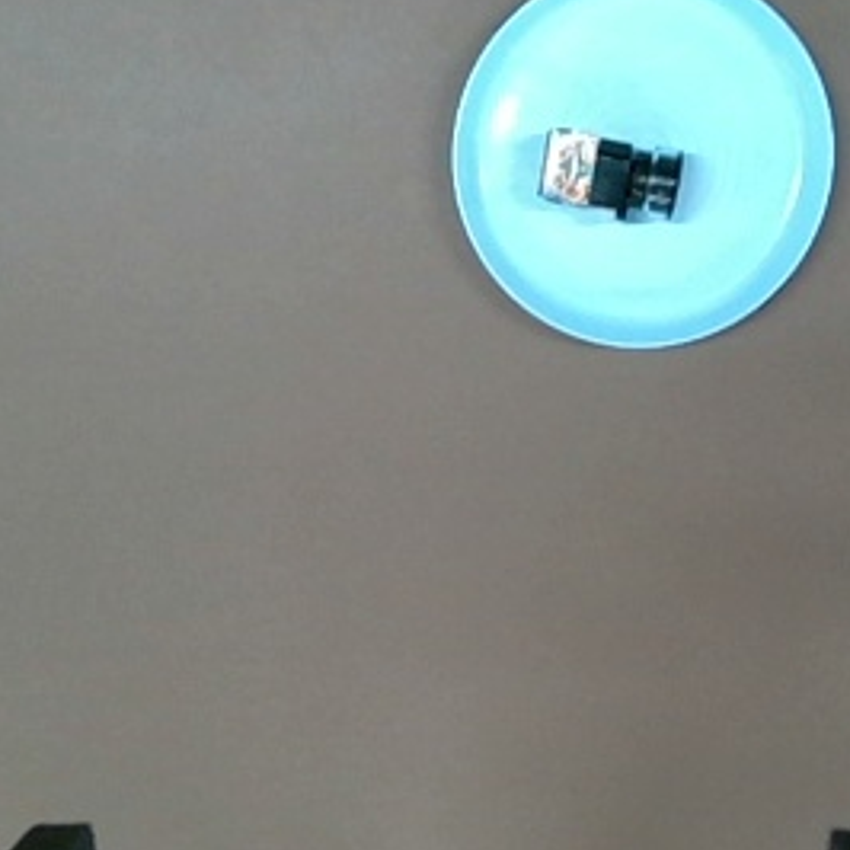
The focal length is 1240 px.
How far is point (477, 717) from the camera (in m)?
0.69
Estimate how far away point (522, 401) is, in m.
0.65
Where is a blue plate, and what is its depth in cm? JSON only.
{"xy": [663, 55], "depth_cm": 60.8}
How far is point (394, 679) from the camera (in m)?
0.68
